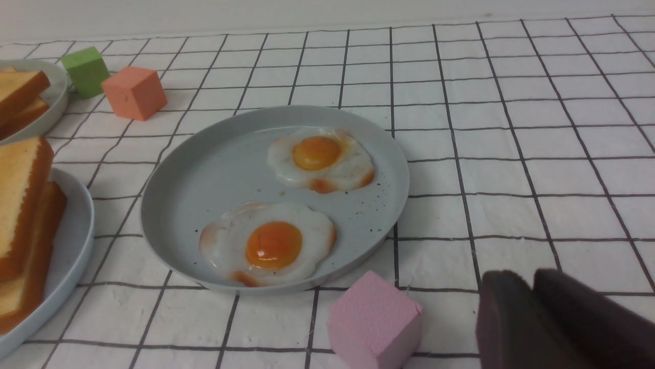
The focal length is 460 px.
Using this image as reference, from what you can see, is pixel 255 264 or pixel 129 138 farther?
pixel 129 138

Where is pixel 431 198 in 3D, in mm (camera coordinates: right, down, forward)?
(66, 4, 326)

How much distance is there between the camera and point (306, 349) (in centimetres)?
25.1

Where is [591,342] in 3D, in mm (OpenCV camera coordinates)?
(45, 26, 82)

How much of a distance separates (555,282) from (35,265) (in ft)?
1.007

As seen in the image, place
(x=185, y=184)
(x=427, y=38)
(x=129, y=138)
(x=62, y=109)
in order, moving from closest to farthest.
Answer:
(x=185, y=184) < (x=129, y=138) < (x=62, y=109) < (x=427, y=38)

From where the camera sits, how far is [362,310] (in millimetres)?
226

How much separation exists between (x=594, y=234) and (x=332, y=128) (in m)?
0.204

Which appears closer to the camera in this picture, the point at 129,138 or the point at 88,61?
the point at 129,138

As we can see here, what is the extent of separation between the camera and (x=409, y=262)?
28.7cm

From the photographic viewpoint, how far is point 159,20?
55.7 centimetres

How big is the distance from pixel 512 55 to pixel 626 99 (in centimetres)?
11.5

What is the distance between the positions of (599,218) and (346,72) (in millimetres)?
270

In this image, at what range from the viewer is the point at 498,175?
0.337 metres

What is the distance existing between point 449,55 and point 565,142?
16.7 cm

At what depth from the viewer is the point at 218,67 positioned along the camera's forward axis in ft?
1.640

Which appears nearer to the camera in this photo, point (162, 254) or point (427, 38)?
point (162, 254)

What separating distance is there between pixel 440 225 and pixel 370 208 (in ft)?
0.160

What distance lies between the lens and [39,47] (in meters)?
0.574

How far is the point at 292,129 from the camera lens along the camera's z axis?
0.391 meters

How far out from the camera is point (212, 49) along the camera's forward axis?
0.531 metres

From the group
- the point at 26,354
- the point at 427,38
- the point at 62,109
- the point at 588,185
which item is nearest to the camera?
the point at 26,354

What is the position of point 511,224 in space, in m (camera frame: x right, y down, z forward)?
(0.113, 0.021, 0.302)
